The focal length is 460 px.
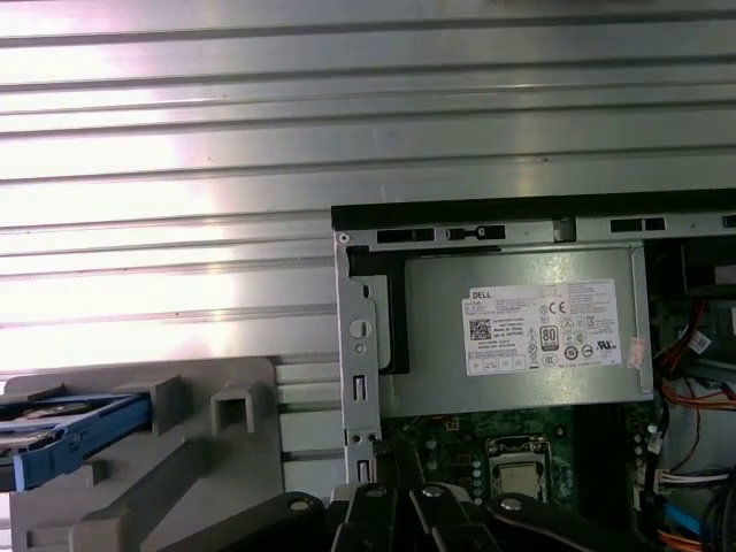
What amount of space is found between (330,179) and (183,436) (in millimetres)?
241

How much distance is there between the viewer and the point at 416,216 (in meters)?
0.211

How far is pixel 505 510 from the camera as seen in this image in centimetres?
10.4

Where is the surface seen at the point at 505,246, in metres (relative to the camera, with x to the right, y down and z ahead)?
(0.065, -0.017, 0.216)

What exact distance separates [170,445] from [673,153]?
490 mm

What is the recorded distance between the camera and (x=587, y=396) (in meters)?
0.222

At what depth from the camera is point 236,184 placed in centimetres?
38.0

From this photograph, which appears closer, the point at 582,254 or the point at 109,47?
the point at 582,254

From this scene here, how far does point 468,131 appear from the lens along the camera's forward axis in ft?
1.267

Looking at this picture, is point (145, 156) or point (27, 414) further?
point (145, 156)

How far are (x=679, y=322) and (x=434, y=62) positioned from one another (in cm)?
29.5

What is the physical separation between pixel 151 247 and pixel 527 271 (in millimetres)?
302

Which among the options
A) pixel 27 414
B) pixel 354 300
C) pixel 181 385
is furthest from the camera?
pixel 181 385

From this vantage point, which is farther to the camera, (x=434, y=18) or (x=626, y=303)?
(x=434, y=18)

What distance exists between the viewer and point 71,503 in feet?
1.172

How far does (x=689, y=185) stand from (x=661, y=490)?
0.253 metres

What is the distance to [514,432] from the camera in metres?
0.359

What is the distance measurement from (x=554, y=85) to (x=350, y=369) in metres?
0.326

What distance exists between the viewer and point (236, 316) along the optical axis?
0.376 m

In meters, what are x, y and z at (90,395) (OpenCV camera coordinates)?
(-0.219, 0.089, 0.354)

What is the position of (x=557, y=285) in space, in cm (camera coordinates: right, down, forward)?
(9.3, 0.2, 22.3)

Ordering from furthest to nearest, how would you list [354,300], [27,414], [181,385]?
[181,385] → [27,414] → [354,300]

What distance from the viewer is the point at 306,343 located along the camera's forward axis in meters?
0.376
